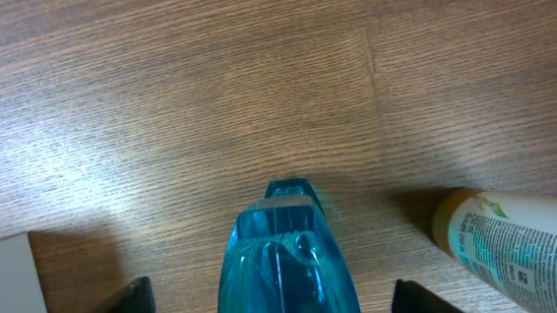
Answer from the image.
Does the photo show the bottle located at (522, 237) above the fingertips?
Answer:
yes
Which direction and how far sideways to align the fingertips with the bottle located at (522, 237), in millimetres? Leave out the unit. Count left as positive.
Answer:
-96
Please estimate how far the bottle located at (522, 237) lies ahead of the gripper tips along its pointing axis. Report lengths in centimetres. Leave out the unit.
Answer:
3.4
